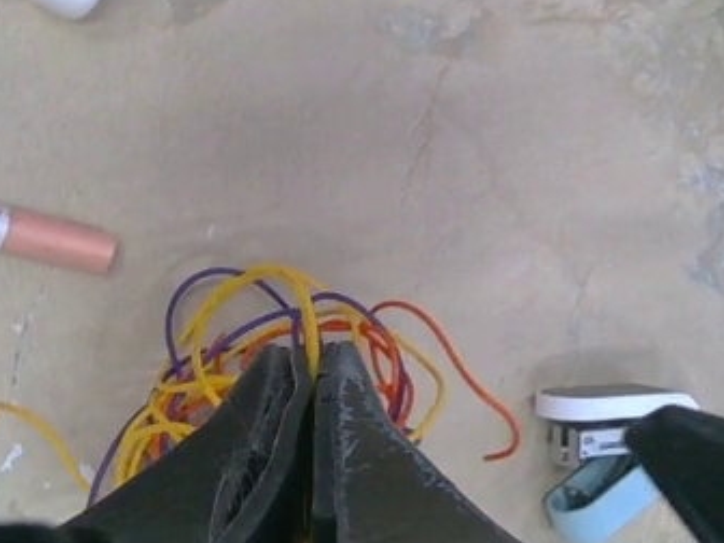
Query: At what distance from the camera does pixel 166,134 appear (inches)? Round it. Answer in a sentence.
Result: From the viewpoint of this photo, pixel 166,134 is 11 inches away.
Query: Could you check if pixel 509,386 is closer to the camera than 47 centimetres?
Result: yes
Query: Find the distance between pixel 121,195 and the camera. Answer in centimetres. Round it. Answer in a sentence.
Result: The camera is separated from pixel 121,195 by 28 centimetres.
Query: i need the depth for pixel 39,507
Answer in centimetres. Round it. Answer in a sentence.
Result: The distance between the lens and pixel 39,507 is 27 centimetres.
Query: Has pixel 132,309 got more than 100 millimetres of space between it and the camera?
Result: yes
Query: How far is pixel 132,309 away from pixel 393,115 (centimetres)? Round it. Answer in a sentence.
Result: The distance separating pixel 132,309 and pixel 393,115 is roughly 11 centimetres.
